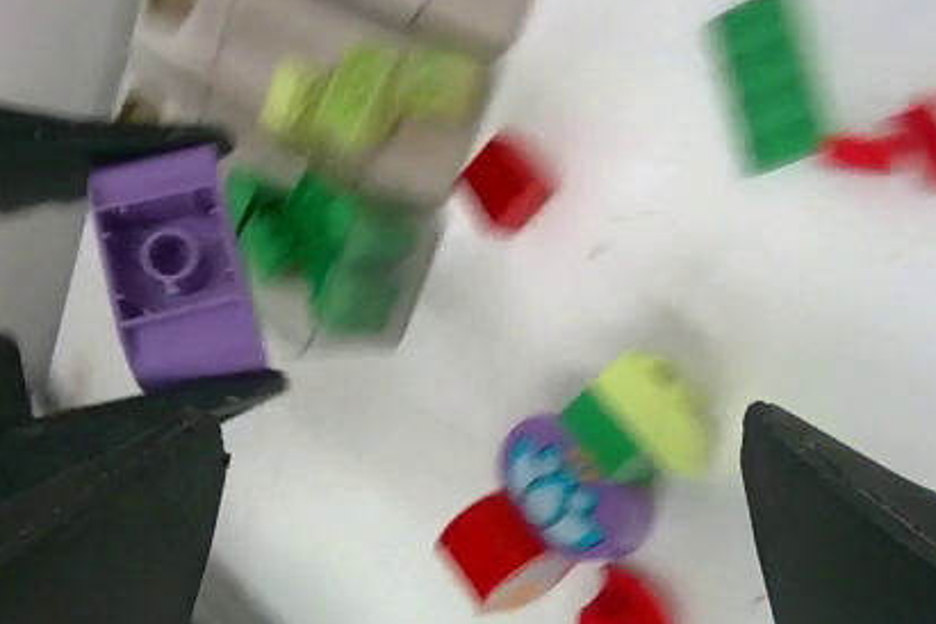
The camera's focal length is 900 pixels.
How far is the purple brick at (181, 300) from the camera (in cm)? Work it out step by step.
Real size ≈ 5.7 cm
Edges: (146, 160), (200, 377)
Apparent size = √((200 - 146)² + (377 - 160)²) = 224 px
Distance = focal length · real size / apparent size = 900 · 5.7 / 224 = 22.9 cm
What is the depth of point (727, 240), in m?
0.350
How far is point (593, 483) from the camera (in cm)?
34.5
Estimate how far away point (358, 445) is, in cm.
47.4
